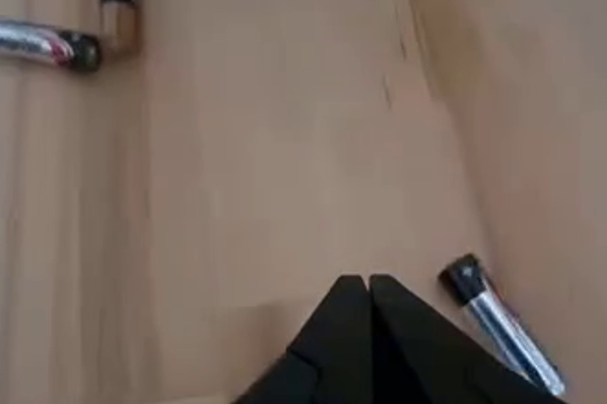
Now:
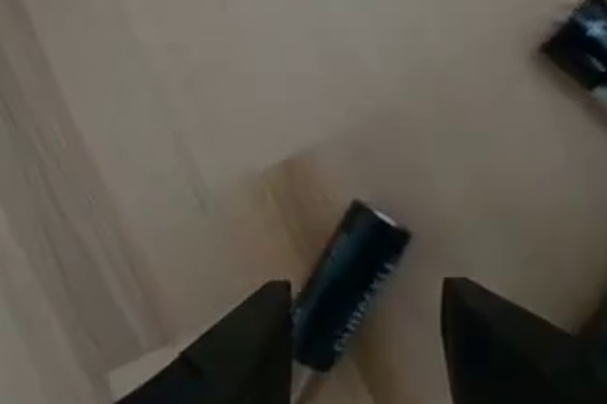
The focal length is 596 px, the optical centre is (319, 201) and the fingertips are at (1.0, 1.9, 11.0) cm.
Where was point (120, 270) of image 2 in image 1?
[141, 344]
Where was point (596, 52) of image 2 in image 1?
[464, 285]
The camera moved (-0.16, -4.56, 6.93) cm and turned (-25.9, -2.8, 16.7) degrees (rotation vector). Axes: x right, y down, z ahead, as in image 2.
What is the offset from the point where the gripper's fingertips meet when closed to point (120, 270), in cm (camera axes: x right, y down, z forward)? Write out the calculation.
Same point in image 1: (141, 344)
Lens distortion: small
Corrected for the turn = (141, 344) rotated by (25.9, 2.8, -16.7) degrees = (184, 114)
Parallax in y = 114 - 270 = -156 px
Pixels from centre = 114 - 201 = -87 px
Depth = (focal length × move down - pixels from centre × move ahead) / parallax = (596 × (-4.56) - (-87) × 6.93) / (-156) = (-2717.76 - (-602.91)) / (-156) = -2114.85 / (-156) = 13.6 cm
Right of the camera = (x - centre x) × depth / focal length = (120 - 319) × 13.6 / 596 = -4.5 cm
Down from the camera = (y - centre y) × depth / focal length = (270 - 201) × 13.6 / 596 = 1.6 cm
From the fingertips = (right, down, depth) - fingertips = (-4.5, 1.6, 13.6) - (1.0, 1.9, 11.0) = (-5.5, -0.3, 2.6) cm
Between the fingers? no
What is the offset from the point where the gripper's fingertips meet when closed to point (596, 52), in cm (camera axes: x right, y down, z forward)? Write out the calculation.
Same point in image 1: (464, 285)
Lens distortion: small
Corrected for the turn = (464, 285) rotated by (25.9, 2.8, -16.7) degrees = (483, -43)
Parallax in x = 483 - 596 = -113 px
Pixels from centre = 483 - 319 = 164 px
Depth = (focal length × move right - pixels from centre × move ahead) / parallax = (596 × (-0.16) - 164 × 6.93) / (-113) = (-95.36 - 1136.52) / (-113) = -1231.88 / (-113) = 10.9 cm
Right of the camera = (x - centre x) × depth / focal length = (596 - 319) × 10.9 / 596 = 5.1 cm
Down from the camera = (y - centre y) × depth / focal length = (52 - 201) × 10.9 / 596 = -2.7 cm
From the fingertips = (right, down, depth) - fingertips = (5.1, -2.7, 10.9) - (1.0, 1.9, 11.0) = (4.1, -4.6, -0.1) cm
Between the fingers? no
